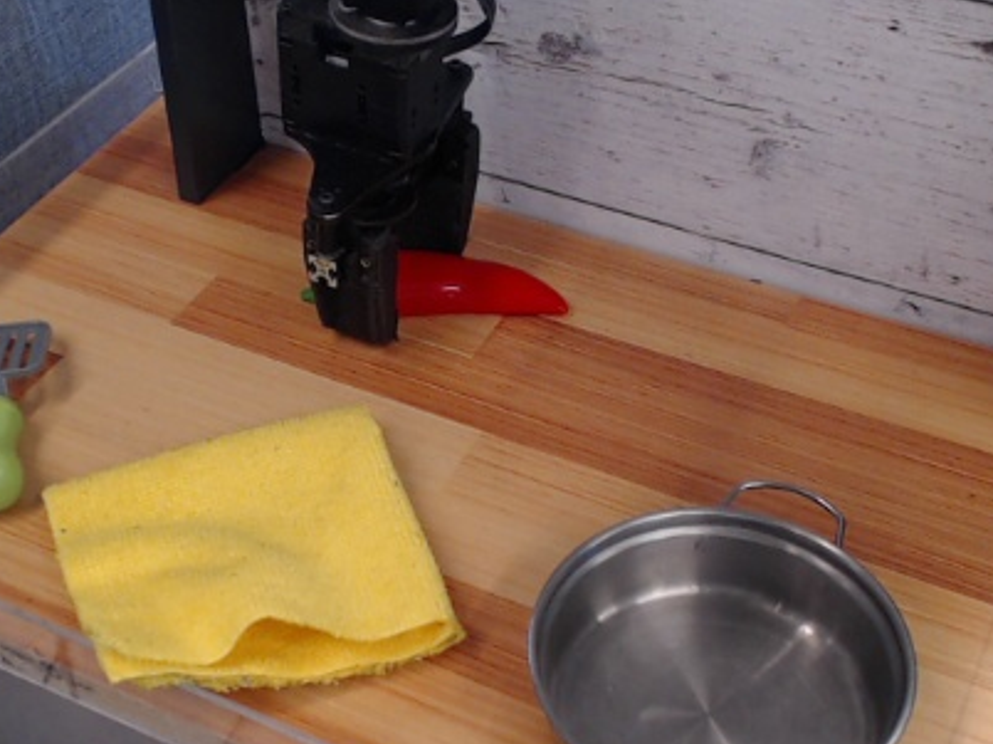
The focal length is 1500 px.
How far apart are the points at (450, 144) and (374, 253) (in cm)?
6.9
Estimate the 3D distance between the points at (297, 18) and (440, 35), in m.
0.046
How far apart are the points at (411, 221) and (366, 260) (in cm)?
7.4
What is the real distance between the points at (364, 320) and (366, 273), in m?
0.029
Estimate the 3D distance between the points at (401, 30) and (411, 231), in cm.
11.1
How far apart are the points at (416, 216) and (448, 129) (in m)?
0.038
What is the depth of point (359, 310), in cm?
50.6
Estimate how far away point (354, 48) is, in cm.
46.1
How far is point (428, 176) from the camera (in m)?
0.519
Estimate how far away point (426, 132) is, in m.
0.487
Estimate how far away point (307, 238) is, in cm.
48.3
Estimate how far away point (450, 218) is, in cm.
53.9
